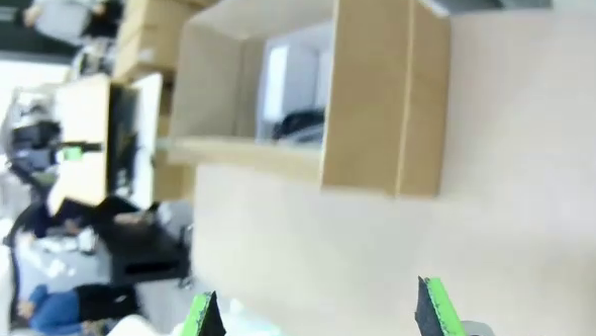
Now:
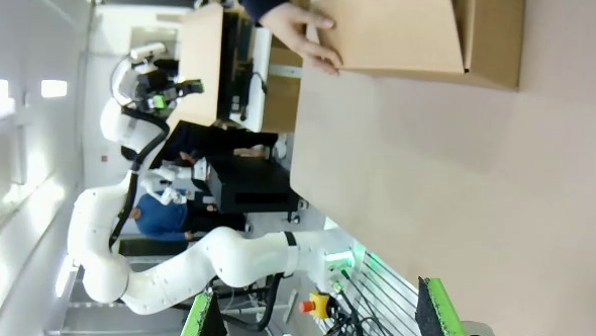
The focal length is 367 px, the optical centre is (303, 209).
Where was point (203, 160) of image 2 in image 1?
[89, 229]
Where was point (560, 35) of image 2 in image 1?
[480, 144]
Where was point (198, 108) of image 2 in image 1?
[85, 182]
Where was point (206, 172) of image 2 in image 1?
[92, 242]
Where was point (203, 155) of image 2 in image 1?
[88, 223]
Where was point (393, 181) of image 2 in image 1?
[310, 276]
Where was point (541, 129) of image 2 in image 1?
[462, 232]
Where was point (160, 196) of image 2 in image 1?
[47, 269]
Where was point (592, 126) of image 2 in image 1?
[512, 229]
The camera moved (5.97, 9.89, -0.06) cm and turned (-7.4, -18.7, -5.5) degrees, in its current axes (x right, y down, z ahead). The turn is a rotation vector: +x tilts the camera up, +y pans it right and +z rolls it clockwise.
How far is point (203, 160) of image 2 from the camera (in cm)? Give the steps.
In image 1: (89, 229)
Lens distortion: too large to triangulate
Depth by eye: about 324.6 cm
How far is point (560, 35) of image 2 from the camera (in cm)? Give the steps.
In image 1: (480, 144)
Lens distortion: too large to triangulate
Depth by eye: about 31.9 cm
